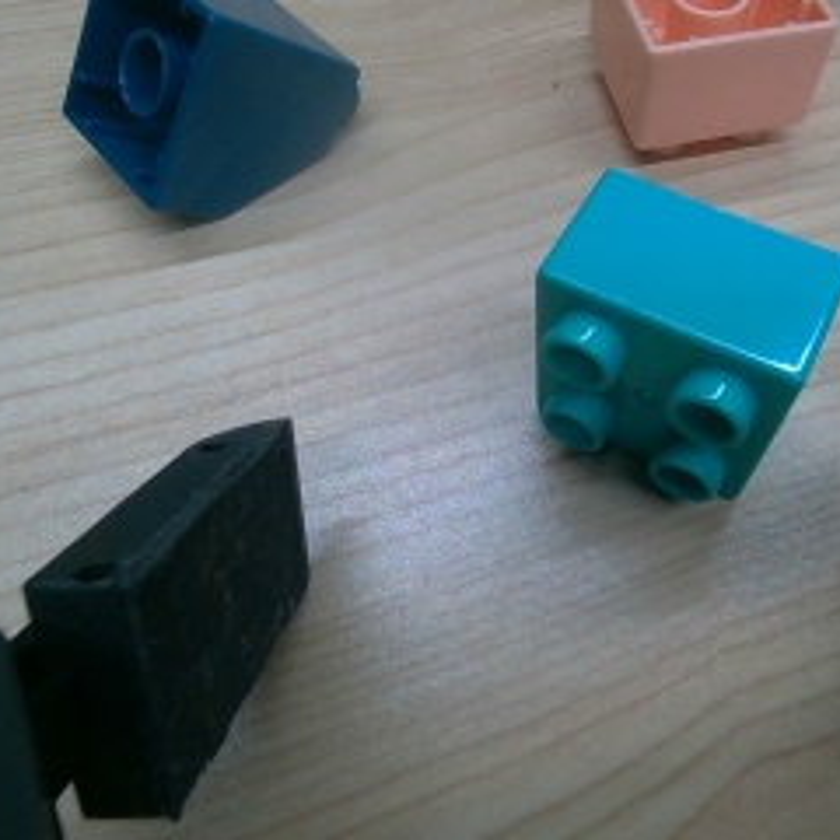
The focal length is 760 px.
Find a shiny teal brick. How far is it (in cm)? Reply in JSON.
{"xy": [687, 299], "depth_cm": 8.4}
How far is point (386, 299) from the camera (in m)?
0.124
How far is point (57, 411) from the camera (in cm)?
11.4
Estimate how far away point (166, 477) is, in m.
0.073
